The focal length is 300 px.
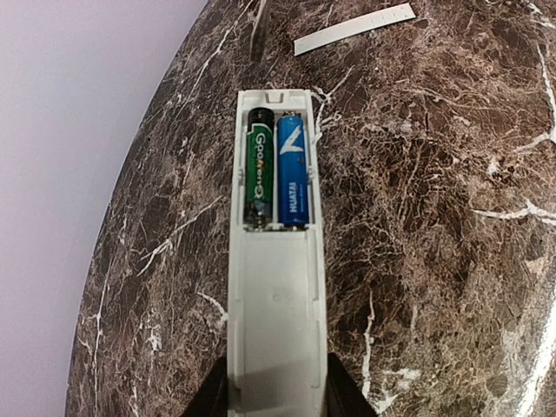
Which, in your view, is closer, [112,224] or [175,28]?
[112,224]

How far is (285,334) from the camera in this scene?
0.261ft

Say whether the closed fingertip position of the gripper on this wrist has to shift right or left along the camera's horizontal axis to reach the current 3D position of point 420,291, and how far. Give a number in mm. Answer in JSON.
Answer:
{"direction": "right", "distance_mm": 103}

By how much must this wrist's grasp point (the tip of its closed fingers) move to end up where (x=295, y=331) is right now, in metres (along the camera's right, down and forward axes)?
(0.005, -0.019, -0.012)

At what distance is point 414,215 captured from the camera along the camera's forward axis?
20.6 centimetres

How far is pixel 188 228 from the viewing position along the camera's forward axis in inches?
13.22

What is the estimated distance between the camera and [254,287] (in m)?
0.085

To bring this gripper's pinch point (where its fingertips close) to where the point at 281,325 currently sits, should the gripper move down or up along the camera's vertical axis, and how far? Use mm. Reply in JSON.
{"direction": "up", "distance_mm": 21}

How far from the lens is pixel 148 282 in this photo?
0.351 m

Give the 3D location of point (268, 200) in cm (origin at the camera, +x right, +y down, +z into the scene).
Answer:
(-0.1, -0.3, 9.6)

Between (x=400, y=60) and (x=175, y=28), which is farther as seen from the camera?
(x=175, y=28)

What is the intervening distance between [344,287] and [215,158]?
215 millimetres

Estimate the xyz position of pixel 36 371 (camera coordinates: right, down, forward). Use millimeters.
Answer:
(-462, 318, 397)

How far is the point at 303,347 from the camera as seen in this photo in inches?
3.07

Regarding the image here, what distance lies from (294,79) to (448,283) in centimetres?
26.1

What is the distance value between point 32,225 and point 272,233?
1.671 ft

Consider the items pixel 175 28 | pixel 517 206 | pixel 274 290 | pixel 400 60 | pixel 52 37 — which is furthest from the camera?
pixel 175 28

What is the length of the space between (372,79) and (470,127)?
108mm

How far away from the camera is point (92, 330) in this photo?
0.405m

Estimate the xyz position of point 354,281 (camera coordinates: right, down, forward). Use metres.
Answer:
(0.064, 0.055, 0.216)

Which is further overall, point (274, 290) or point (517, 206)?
point (517, 206)

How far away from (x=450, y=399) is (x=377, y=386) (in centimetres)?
5.5

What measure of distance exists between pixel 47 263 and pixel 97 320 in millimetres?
146

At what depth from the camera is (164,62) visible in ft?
1.785

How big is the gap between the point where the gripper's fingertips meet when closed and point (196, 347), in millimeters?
221

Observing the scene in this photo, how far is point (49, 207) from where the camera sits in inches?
16.41

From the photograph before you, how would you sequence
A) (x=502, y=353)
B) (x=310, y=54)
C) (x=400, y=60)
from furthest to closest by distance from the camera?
(x=310, y=54) → (x=400, y=60) → (x=502, y=353)
